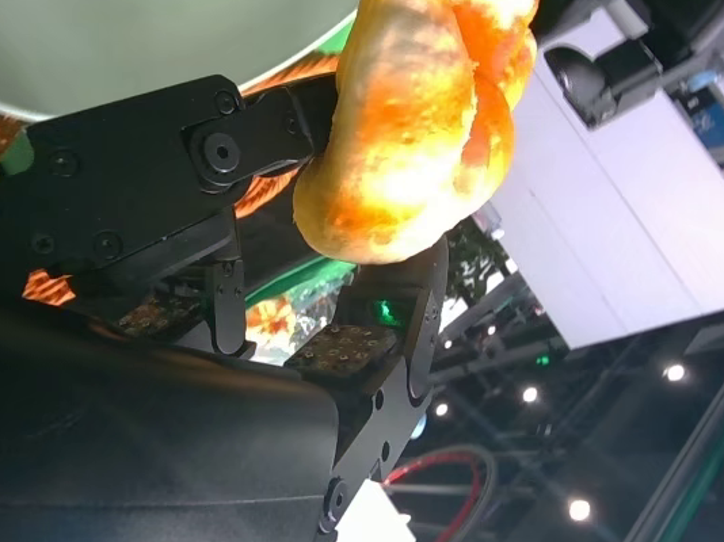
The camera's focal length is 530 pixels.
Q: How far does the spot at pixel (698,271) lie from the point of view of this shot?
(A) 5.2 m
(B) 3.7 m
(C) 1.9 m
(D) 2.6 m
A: C
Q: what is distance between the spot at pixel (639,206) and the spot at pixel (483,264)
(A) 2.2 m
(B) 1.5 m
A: A
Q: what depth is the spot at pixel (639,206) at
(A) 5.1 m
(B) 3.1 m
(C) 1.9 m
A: C
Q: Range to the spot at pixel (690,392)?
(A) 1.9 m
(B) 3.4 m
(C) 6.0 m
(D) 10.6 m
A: B
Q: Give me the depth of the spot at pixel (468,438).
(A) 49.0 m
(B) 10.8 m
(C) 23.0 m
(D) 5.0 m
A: D
